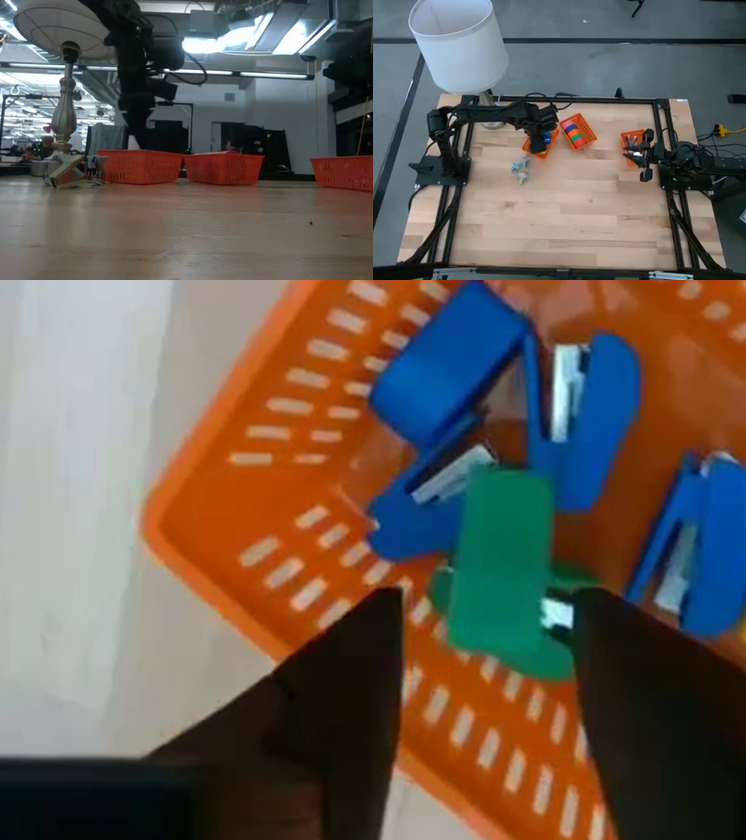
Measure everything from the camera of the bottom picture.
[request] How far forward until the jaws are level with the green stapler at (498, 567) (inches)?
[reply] 1.3 inches
